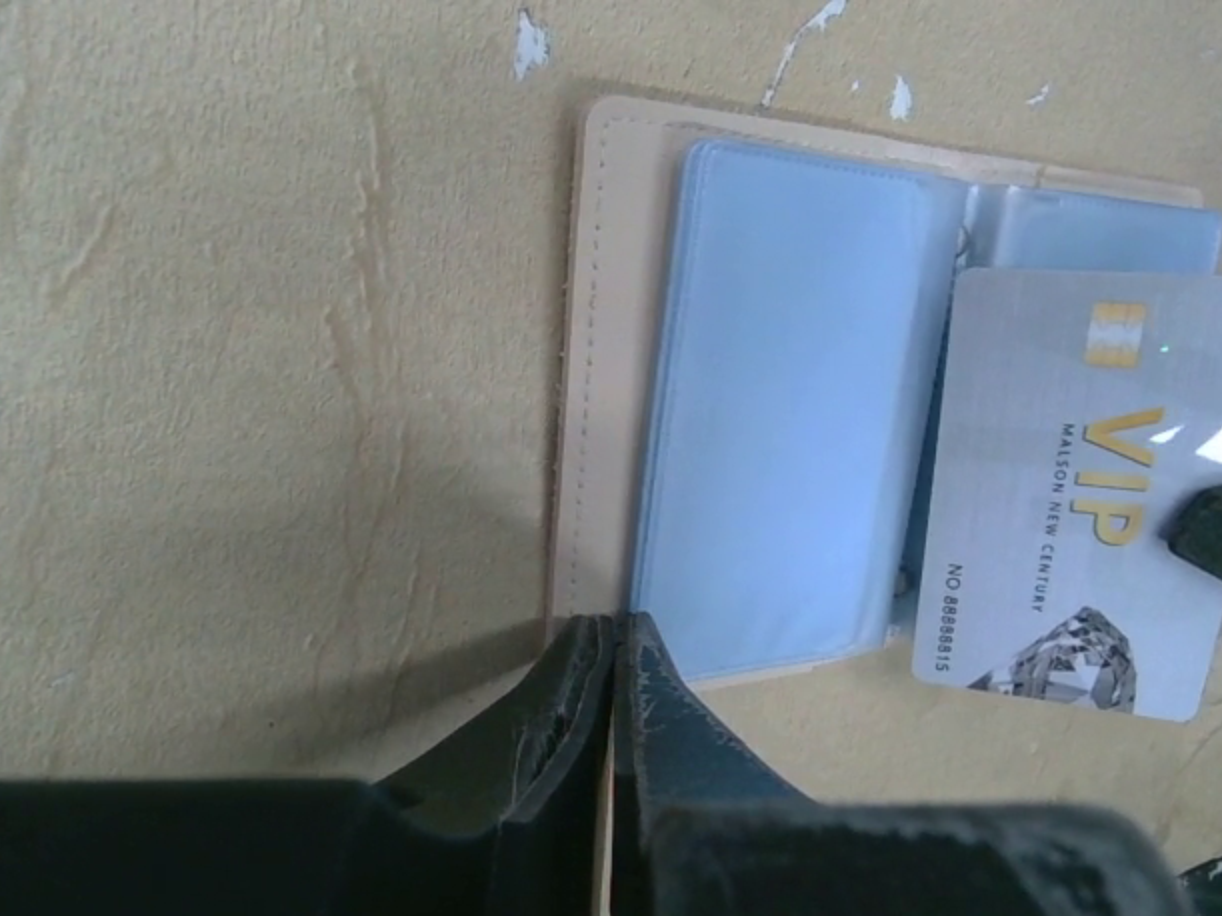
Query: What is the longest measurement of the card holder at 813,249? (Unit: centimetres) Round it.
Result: Probably 9 centimetres.
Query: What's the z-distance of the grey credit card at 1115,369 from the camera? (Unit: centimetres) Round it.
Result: Estimated at 15 centimetres.
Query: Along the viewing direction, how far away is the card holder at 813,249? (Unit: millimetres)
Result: Around 147 millimetres.
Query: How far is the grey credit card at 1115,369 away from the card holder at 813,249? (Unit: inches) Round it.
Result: Close to 2 inches.
